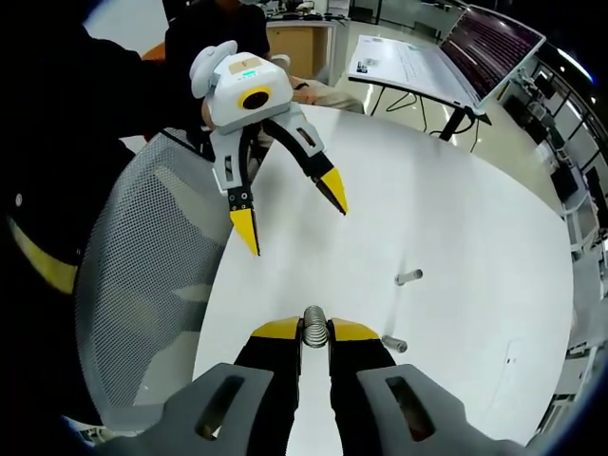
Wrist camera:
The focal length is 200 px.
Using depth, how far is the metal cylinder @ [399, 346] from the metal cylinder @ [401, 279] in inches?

3.8 inches.

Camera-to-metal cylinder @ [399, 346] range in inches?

7.3 inches.

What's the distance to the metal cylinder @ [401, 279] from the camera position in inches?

10.0 inches.

